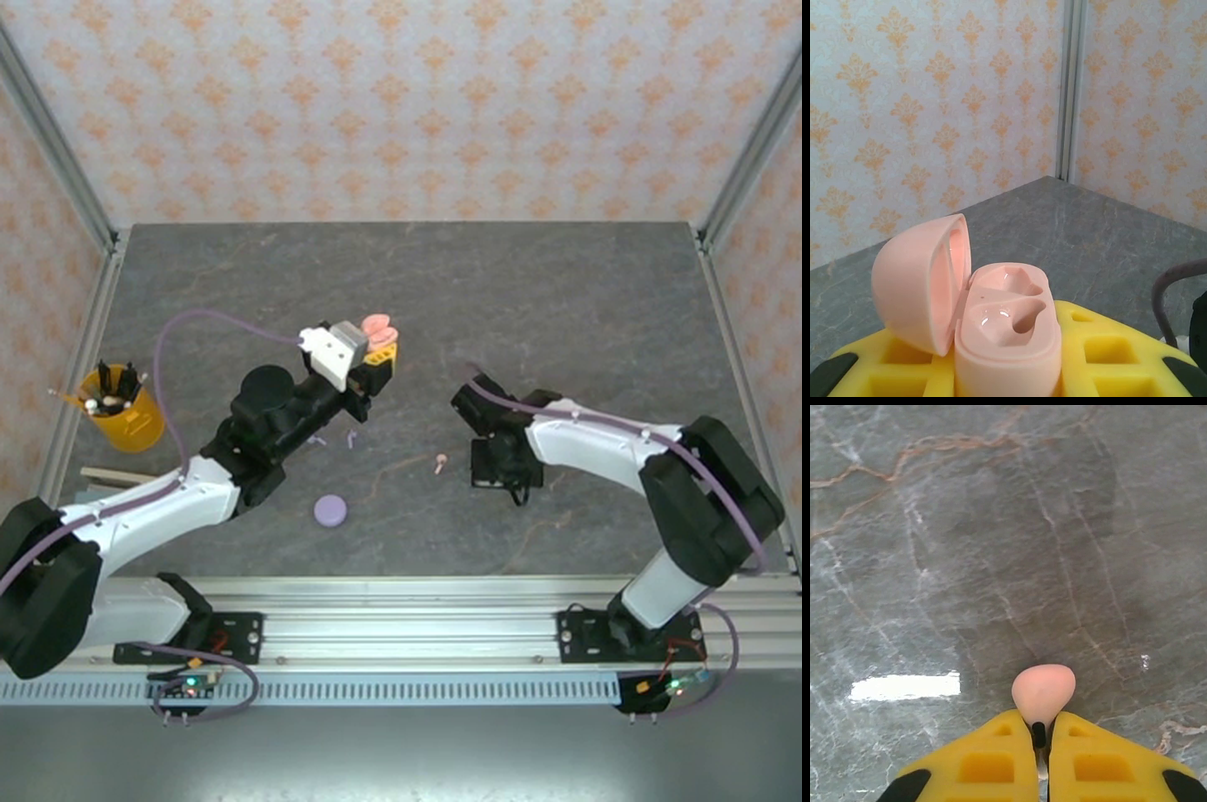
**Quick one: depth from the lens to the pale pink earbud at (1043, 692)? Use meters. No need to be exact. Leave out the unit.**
0.09

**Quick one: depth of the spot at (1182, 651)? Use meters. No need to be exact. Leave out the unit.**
0.09

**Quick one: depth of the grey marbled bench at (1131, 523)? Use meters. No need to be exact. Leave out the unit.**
0.08

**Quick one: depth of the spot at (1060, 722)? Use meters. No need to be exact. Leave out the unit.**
0.08

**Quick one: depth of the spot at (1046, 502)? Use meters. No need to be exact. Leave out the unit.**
0.08

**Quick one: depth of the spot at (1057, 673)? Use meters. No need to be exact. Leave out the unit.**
0.09

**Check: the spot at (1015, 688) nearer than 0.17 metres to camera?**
Yes

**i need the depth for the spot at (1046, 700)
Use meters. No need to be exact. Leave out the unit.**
0.09

